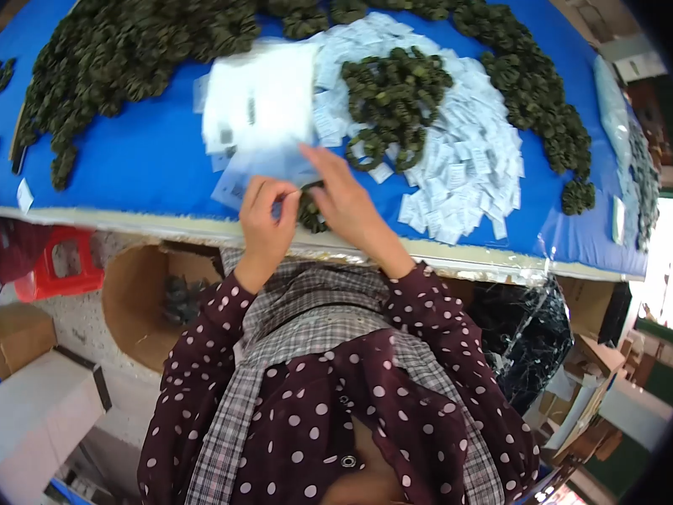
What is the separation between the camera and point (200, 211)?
0.379 m

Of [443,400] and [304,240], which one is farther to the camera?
[304,240]

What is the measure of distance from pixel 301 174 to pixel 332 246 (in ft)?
0.409

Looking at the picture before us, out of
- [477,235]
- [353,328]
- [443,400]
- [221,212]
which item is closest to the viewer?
[443,400]

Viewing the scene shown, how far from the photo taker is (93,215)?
33.8 centimetres

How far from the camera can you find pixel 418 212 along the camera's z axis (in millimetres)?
422

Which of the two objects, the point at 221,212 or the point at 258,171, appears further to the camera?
the point at 221,212

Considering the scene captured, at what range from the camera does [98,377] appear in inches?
36.21

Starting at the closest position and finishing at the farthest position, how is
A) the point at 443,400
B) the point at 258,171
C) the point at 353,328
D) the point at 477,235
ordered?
1. the point at 443,400
2. the point at 353,328
3. the point at 258,171
4. the point at 477,235

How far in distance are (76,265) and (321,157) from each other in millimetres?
1569

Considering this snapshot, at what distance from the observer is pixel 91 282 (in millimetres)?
919

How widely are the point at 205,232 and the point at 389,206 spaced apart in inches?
12.10

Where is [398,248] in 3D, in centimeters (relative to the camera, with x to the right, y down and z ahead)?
(8.6, -0.6, 35.3)

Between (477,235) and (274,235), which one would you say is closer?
(274,235)

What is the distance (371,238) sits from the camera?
1.107ft

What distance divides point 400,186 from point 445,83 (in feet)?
0.701

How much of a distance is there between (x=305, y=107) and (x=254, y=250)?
0.247 metres

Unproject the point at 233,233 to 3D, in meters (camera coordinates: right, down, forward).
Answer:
(-0.165, -0.030, 0.393)

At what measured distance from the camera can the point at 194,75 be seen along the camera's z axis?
33.1cm

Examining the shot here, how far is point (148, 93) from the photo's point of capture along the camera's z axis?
0.301 m

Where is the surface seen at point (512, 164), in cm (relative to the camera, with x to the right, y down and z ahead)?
(35.6, -16.9, 40.4)

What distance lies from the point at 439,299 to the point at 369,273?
0.200 meters

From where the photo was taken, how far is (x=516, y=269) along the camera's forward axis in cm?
47.3
